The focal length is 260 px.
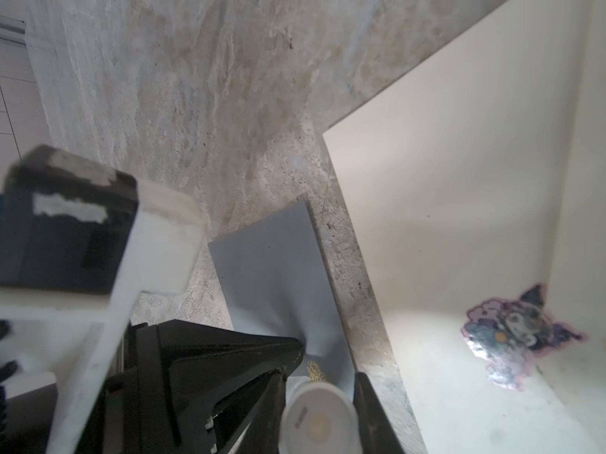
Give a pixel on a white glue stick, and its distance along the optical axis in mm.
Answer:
(318, 425), 77 mm

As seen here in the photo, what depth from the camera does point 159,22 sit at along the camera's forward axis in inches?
8.30

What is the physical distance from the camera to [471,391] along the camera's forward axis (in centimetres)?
9.9

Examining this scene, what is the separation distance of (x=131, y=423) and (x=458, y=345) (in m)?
0.128

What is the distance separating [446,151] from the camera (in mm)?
96

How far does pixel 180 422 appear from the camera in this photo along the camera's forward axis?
0.096 meters

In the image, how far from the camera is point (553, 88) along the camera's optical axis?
0.249 ft

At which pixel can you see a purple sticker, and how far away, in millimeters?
(513, 334), 88 millimeters

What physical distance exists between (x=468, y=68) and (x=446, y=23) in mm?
18

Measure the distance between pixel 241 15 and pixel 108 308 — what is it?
0.518ft

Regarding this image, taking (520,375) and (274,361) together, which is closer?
(520,375)

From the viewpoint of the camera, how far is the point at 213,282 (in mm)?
224

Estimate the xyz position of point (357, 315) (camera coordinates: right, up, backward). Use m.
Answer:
(0.029, -0.045, -0.133)

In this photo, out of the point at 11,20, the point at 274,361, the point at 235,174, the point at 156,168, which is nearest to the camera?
the point at 274,361

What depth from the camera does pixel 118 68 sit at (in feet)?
0.888

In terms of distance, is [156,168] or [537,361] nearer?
[537,361]

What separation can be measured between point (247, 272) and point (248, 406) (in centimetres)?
8.0

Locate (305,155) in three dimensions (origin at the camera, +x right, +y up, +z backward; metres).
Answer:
(0.002, 0.035, -0.141)

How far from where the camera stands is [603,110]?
7.0 centimetres
